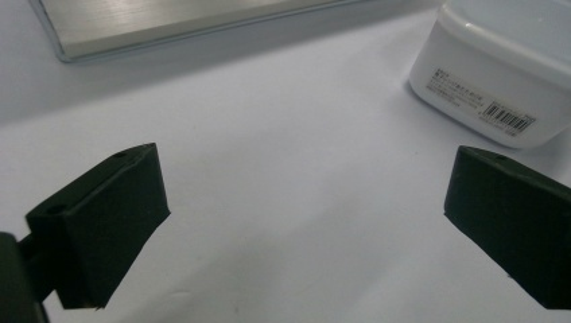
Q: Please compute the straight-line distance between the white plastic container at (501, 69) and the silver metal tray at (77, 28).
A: Close to 28.1 centimeters.
